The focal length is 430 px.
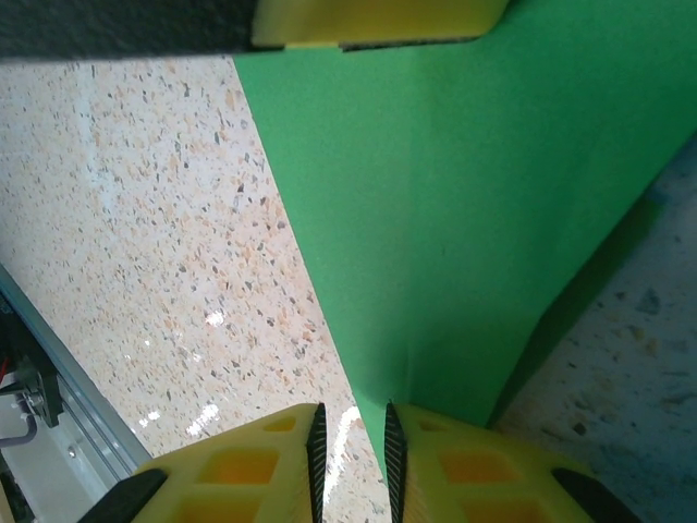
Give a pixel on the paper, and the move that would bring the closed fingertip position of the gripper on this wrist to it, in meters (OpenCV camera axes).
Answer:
(468, 218), offset (0.019, -0.043, -0.019)

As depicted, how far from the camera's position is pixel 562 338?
0.071m

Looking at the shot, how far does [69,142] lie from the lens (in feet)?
0.593

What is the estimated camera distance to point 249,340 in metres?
0.133

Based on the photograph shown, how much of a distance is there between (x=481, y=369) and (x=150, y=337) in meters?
0.150

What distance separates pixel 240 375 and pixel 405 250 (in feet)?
0.278

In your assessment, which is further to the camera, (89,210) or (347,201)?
(89,210)

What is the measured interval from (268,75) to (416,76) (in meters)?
0.039

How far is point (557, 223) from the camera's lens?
0.215 ft

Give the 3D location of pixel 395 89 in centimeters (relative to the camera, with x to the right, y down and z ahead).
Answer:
(0.8, -3.1, 7.6)

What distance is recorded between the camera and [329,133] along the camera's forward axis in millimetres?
89

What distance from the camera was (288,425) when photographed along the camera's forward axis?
0.262ft

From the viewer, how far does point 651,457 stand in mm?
67

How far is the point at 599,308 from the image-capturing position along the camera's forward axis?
0.066 metres

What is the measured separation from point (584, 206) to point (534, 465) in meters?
0.040

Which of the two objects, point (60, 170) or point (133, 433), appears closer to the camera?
point (60, 170)

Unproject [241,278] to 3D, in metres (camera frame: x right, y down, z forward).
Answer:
(-0.032, 0.004, 0.126)
